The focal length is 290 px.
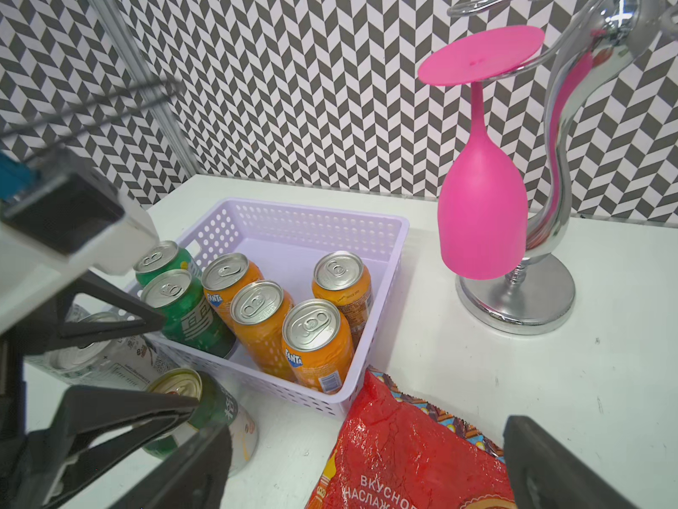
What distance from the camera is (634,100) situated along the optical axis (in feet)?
1.20

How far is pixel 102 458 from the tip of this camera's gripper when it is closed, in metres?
0.16

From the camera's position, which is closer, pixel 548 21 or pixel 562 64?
pixel 562 64

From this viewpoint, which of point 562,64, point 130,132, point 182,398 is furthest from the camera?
point 130,132

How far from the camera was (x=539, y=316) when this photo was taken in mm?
332

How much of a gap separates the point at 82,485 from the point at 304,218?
353 mm

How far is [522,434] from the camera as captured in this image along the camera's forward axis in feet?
0.26

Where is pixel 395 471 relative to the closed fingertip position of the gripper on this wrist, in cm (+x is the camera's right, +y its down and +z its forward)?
(4.0, 11.4, 13.7)

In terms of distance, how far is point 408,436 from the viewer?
24.9 centimetres

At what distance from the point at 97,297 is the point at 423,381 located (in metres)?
0.31

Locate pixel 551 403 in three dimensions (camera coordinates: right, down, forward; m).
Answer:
(0.219, 0.143, 0.285)

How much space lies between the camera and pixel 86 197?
124 millimetres

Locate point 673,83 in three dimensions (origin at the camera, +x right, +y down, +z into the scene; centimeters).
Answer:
(40.7, -19.4, 34.3)

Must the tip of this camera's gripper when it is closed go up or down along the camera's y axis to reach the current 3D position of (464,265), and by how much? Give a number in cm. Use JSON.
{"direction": "up", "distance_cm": 4.4}

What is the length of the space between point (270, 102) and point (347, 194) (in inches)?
8.89

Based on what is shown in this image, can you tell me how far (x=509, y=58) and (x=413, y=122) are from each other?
0.35 meters

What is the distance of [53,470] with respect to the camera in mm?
136

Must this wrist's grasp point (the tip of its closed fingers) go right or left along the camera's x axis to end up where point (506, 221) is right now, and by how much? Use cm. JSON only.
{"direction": "right", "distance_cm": 13.3}

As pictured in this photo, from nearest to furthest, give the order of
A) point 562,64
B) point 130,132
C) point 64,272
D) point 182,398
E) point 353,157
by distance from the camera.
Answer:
point 64,272
point 182,398
point 562,64
point 353,157
point 130,132

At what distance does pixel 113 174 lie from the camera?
688mm

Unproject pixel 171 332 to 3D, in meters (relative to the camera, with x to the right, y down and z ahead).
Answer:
(-0.188, 0.083, 0.321)

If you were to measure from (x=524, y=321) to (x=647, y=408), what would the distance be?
0.12 m

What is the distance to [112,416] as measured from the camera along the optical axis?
15.3cm

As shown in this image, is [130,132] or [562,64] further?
[130,132]

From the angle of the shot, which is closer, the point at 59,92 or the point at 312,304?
the point at 312,304

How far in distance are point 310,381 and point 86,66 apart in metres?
0.76

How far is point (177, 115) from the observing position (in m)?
0.69
